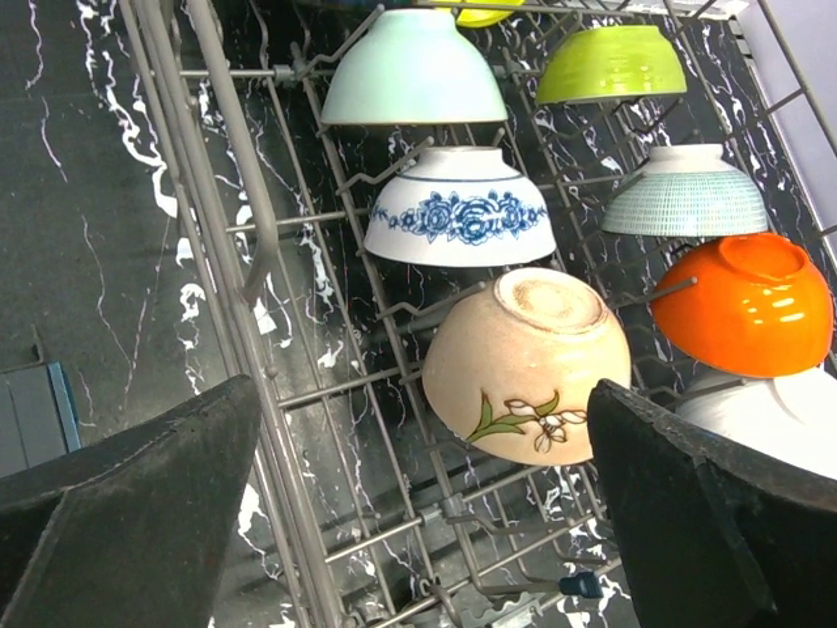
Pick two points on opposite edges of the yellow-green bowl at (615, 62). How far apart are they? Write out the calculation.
Actual span ≈ 9.5 cm
Edges: (545, 68), (678, 56)
Apparent span = √((678 - 545)² + (68 - 56)²) = 134 px
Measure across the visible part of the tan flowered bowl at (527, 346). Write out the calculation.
Actual span ≈ 10.6 cm
Edges: (484, 451), (574, 278)
Apparent span = √((574 - 484)² + (451 - 278)²) = 195 px
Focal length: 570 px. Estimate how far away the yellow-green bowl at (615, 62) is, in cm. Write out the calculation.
Depth = focal length × actual span / apparent span = 570 × 9.5 / 134 = 40.4 cm
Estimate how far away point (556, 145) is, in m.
0.516
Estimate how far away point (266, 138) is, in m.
0.387
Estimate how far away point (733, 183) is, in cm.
37.1
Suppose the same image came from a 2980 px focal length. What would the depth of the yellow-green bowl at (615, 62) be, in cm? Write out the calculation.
Depth = focal length × actual span / apparent span = 2980 × 9.5 / 134 = 211.3 cm
